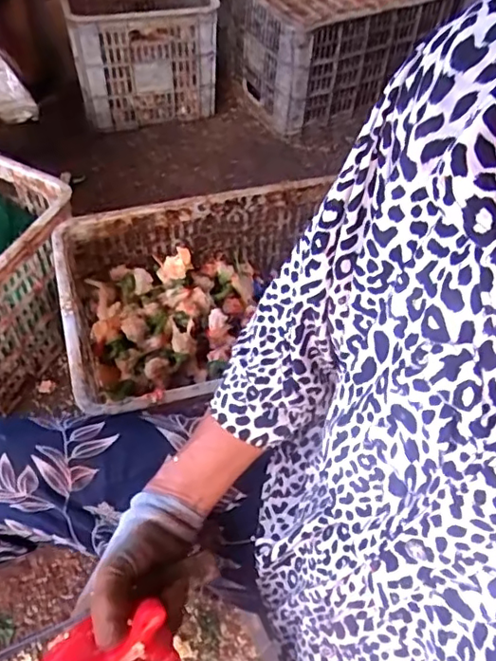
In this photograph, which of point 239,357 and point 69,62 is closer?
point 239,357

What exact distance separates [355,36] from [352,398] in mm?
1256

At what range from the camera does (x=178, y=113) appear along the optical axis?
150.9 centimetres

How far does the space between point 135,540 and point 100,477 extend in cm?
9.0

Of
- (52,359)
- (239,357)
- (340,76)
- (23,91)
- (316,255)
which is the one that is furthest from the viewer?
(340,76)

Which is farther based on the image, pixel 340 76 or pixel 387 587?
pixel 340 76

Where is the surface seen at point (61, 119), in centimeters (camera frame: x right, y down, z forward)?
(-47.7, -54.0, 146.7)

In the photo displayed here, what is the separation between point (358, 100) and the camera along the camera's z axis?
59.33 inches

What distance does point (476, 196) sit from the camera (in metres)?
0.218

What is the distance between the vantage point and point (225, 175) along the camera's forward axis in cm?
143.3

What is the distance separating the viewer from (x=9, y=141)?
136.5 cm

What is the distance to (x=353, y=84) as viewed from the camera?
1.457m

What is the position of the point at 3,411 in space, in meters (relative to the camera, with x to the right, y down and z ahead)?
(-0.428, 0.142, 0.999)

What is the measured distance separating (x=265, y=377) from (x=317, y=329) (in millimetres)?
91

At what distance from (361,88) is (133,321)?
0.971 m

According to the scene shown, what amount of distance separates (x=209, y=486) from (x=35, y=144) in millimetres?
1220

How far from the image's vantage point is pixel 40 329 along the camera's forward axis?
3.268 ft

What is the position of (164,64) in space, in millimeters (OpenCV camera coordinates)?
(-200, -642, 1381)

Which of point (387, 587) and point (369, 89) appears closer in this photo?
point (387, 587)

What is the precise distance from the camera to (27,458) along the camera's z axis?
519 millimetres

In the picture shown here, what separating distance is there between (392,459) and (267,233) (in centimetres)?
75.2

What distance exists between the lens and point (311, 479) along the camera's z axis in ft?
1.629

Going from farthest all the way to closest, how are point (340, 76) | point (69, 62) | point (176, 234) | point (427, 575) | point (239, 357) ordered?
point (69, 62) > point (340, 76) > point (176, 234) > point (239, 357) > point (427, 575)
